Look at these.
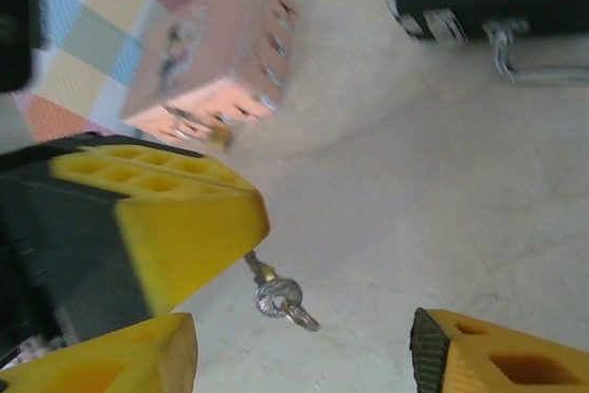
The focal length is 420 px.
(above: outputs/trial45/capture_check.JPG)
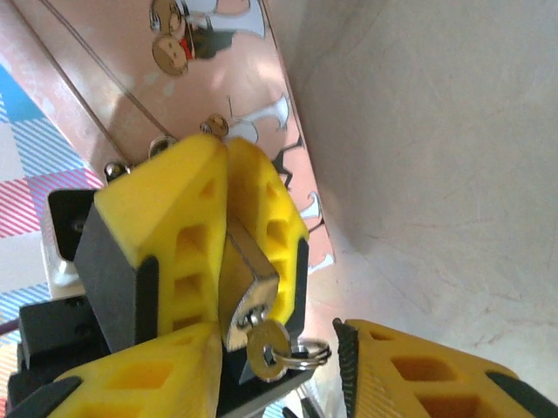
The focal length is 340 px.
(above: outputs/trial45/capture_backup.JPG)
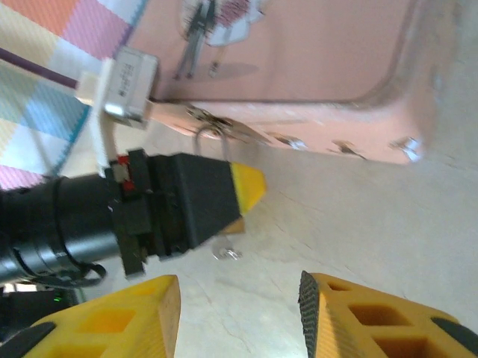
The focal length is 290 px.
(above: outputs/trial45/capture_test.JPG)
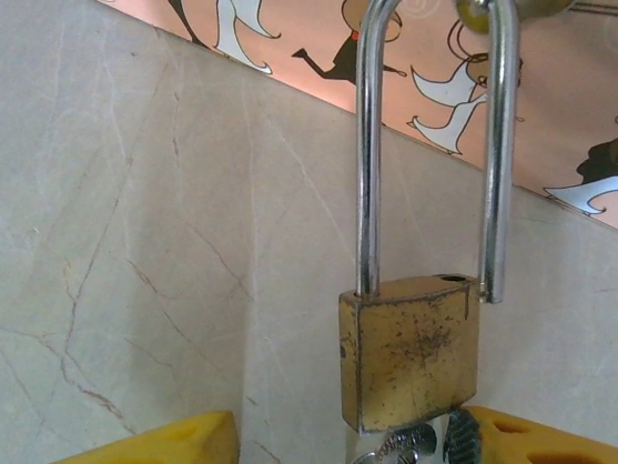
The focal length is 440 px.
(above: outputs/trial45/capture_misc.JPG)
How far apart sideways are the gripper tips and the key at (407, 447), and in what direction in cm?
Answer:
1.4 centimetres right.
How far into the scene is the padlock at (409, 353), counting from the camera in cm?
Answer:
8.1 centimetres.
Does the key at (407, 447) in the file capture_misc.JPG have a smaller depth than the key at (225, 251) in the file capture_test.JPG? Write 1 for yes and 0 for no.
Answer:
1
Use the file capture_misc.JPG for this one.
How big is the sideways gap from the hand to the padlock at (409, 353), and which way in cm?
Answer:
1.2 centimetres right.
